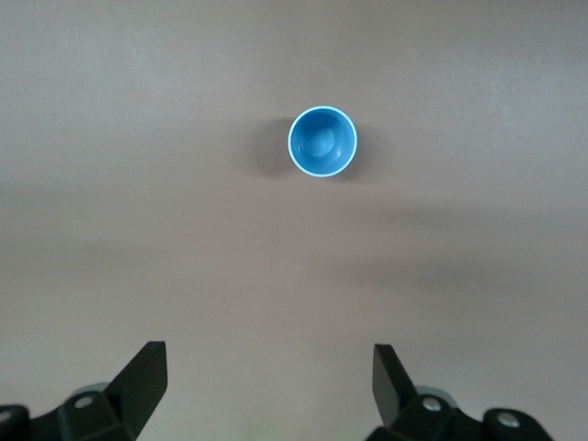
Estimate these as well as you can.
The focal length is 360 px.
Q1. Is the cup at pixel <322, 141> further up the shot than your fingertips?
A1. yes

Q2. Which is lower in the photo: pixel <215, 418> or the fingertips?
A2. pixel <215, 418>

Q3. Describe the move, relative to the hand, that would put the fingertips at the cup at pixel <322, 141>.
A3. 0.052 meters to the right, 0.134 meters up, 0.356 meters forward

